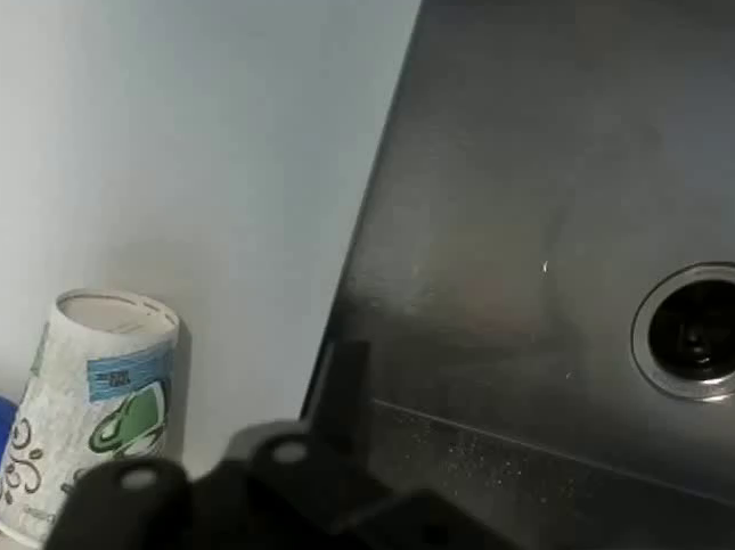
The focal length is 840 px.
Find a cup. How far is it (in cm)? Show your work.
Pixel: (94, 401)
Edge pixels: (22, 399), (166, 449)
Apparent span = √((166 − 22)² + (449 − 399)²) = 152 px
Actual span ≈ 7.3 cm
Distance = focal length × actual span ÷ apparent span = 840 × 7.3 ÷ 152 = 40.3 cm
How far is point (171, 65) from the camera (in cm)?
40.0
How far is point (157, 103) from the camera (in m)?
0.41
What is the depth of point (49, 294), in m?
0.45
